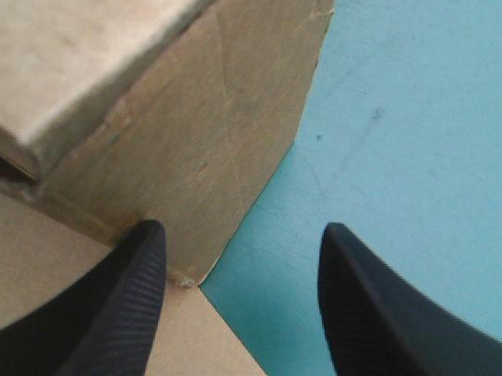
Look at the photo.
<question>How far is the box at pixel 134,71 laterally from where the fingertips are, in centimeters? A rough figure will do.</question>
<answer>left 2 cm</answer>
